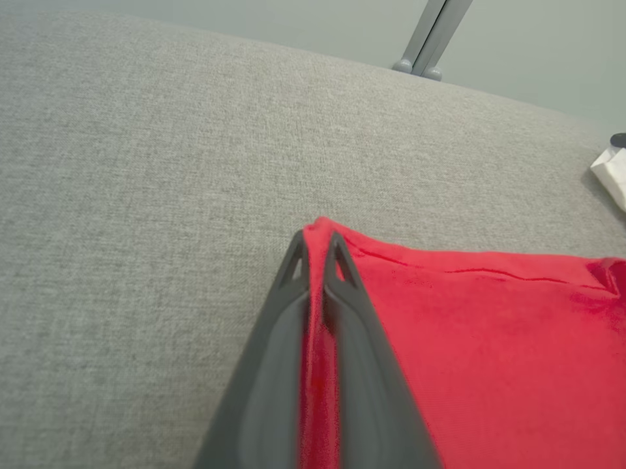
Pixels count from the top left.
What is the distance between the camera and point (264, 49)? 229mm
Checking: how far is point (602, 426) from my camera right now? 117mm
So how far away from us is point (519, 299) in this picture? 139mm
